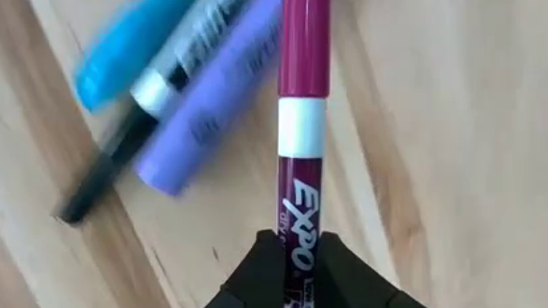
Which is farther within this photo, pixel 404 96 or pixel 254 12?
pixel 404 96

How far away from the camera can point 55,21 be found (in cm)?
13.6

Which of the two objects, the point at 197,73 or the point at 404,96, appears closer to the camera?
the point at 197,73

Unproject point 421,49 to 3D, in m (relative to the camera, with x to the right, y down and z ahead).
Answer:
(0.052, -0.037, 0.157)

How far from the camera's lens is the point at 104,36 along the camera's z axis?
0.432 ft

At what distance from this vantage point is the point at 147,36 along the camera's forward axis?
131 mm

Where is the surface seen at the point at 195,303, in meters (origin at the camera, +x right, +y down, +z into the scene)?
(-0.030, 0.057, 0.161)

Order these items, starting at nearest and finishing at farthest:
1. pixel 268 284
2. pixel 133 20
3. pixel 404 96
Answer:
1. pixel 268 284
2. pixel 133 20
3. pixel 404 96

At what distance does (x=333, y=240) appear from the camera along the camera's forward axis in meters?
0.101

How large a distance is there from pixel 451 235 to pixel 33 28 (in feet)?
0.552

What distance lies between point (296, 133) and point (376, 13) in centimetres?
8.0

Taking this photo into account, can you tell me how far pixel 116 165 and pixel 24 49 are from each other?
46 mm

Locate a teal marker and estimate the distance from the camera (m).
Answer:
(136, 53), 0.131 m

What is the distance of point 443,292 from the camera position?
17.7 cm

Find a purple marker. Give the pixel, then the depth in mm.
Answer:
[234, 86], 133 mm

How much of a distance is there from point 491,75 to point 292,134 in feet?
0.351

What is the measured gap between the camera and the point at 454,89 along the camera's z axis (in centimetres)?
16.1

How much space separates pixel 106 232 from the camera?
15.0 cm

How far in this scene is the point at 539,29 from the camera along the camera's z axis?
0.532 ft

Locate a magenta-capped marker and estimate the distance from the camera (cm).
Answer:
(300, 86), 9.2 cm

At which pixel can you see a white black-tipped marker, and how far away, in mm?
(169,73), 133 mm
